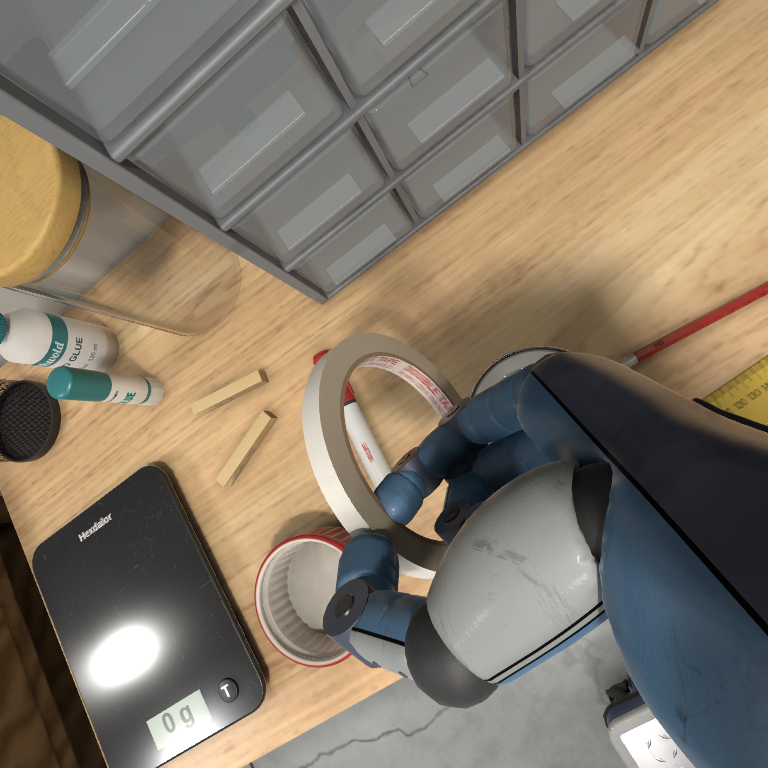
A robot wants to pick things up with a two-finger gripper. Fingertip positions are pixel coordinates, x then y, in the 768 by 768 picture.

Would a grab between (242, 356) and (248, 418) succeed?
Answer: Yes

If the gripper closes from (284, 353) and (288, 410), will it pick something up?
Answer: No

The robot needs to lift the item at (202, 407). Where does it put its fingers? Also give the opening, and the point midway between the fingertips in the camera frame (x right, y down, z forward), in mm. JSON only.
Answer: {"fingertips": [[226, 377], [238, 411]], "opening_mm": 33, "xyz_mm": [-132, 9, 427]}

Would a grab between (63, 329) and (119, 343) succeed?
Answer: No

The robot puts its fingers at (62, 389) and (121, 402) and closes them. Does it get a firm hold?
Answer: Yes

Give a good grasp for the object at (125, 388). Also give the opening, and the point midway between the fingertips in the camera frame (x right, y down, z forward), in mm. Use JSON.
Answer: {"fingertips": [[89, 415], [97, 357]], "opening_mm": 46, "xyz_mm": [-232, 2, 391]}

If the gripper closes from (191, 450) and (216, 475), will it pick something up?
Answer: No

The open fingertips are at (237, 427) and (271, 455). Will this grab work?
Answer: Yes

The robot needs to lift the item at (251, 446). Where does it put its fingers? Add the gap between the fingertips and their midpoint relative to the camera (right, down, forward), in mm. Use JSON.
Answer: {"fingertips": [[236, 436], [263, 460]], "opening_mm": 34, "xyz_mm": [-114, 55, 417]}

